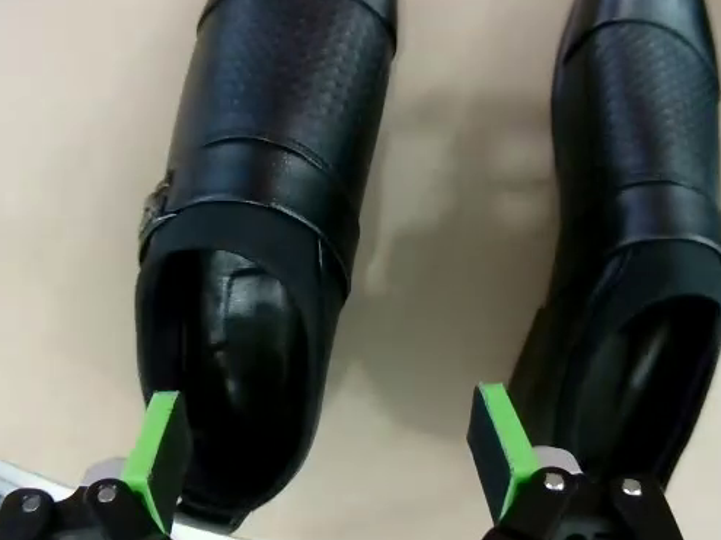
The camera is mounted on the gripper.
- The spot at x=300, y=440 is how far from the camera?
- Somewhere near 18.2 cm.
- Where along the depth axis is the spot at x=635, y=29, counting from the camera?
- It's roughly 17.8 cm from the lens.
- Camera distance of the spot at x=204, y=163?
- Around 16.1 cm.
